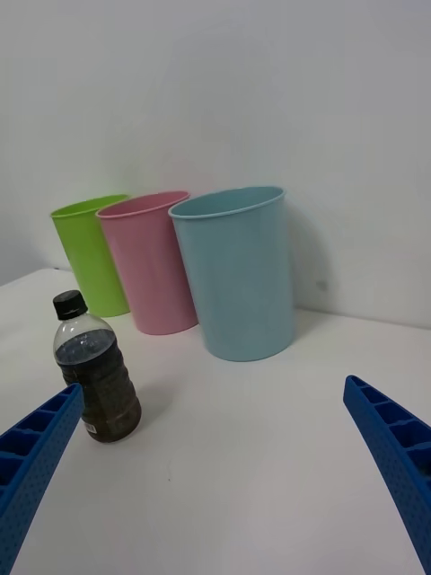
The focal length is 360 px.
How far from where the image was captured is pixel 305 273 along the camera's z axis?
58.5 cm

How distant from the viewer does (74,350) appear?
1.217ft

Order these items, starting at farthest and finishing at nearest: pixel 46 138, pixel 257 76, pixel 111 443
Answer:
pixel 46 138 → pixel 257 76 → pixel 111 443

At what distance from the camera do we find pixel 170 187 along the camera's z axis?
67.5cm

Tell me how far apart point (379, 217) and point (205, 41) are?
35.5 cm

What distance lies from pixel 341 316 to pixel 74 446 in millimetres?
433

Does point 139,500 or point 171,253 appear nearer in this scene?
point 139,500

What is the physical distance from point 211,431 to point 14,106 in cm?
90.7

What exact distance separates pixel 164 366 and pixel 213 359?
0.07m

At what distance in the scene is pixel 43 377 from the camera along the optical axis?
56.9cm

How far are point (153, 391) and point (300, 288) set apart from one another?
0.30m

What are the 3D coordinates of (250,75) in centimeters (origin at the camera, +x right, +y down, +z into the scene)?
(5.4, -30.3, 49.4)

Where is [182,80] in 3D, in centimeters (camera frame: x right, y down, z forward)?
(-4.6, -33.3, 55.6)

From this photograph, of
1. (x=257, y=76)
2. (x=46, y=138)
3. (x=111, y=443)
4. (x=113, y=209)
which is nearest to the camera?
(x=111, y=443)

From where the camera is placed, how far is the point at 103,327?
0.39 metres

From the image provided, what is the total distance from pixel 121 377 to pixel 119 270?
0.793ft

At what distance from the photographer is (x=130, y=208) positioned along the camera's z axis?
2.175ft

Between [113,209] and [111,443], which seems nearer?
[111,443]

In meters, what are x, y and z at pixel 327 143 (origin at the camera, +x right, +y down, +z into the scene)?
(0.156, -0.199, 0.475)

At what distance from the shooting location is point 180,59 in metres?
0.54

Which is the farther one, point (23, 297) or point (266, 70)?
point (23, 297)

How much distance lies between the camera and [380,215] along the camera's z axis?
0.48m

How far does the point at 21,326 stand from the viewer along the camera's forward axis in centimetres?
76.9
